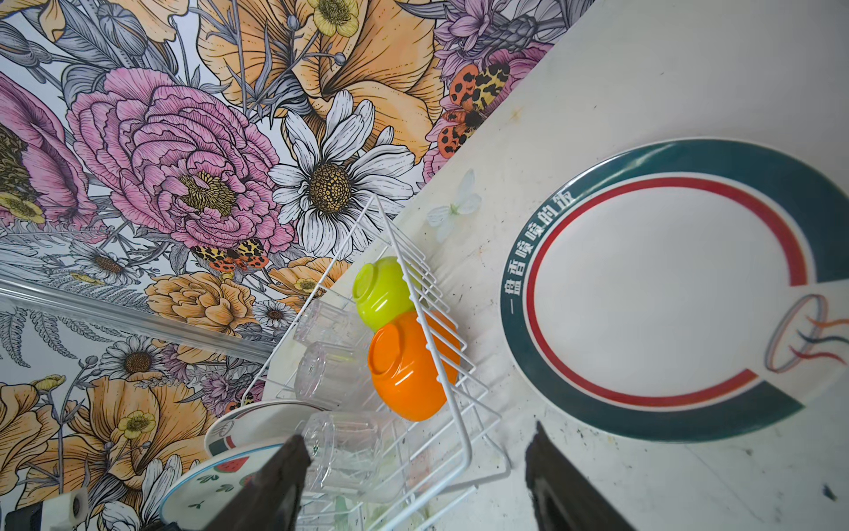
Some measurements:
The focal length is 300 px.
Q1. From the camera's view, to reach the plate @ [676, 284], which way must the orange bowl @ [402, 367] travel horizontally?
A1. Right.

Q2. Tell me if the orange bowl @ [402, 367] is up or down from the plate @ [676, 284] in this photo.
A2. Down.

Q3. In the wrist camera's frame, what's the left/right, up/down and forward/back translation from the orange bowl @ [402, 367] to the lime-green bowl @ [381, 292]? Roughly is fine.
A3. Left: 3 centimeters, up: 6 centimeters, forward: 9 centimeters.

Q4. In this wrist-camera image, is the lime-green bowl @ [381, 292] farther from the camera than the plate @ [676, 284] or closer to it?
A4. Farther.

